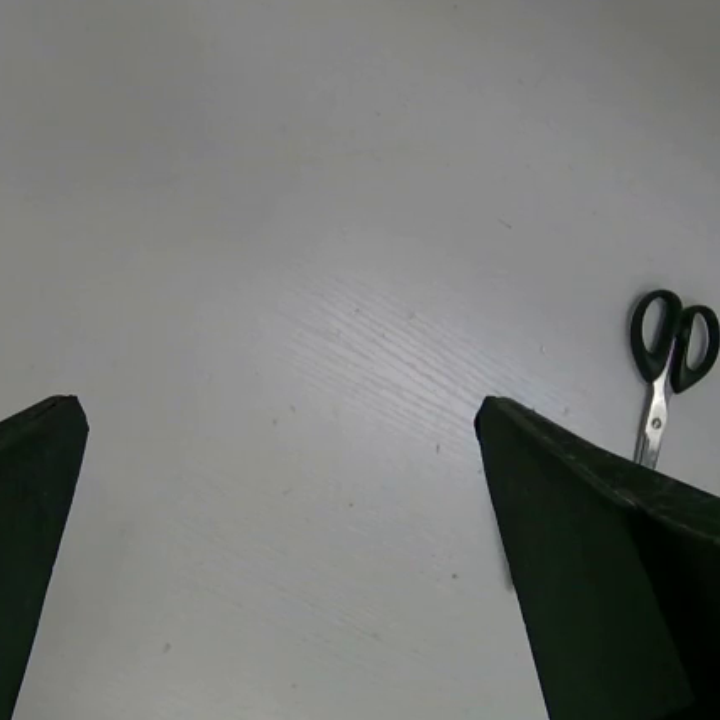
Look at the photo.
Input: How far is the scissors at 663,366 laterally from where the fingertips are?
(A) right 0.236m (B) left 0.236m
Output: A
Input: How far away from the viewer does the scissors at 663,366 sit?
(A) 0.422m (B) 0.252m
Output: A
